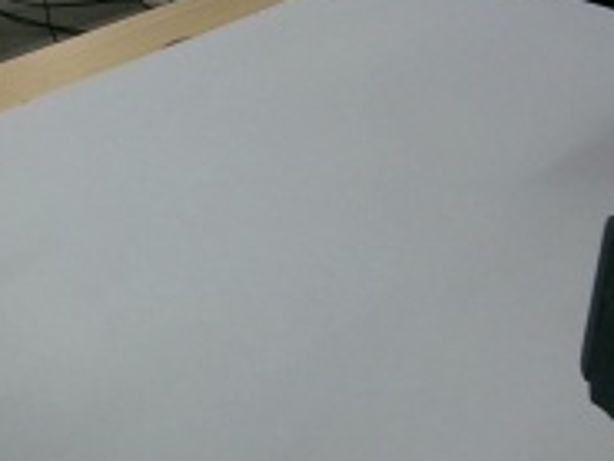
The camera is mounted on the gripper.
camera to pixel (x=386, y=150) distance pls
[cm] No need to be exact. about 41 cm
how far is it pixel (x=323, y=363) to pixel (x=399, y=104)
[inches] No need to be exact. about 8 in
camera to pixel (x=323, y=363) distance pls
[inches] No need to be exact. about 11 in
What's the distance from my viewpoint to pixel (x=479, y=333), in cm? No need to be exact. about 31 cm
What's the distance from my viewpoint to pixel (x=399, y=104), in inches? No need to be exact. about 18 in
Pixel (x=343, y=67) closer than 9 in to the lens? no
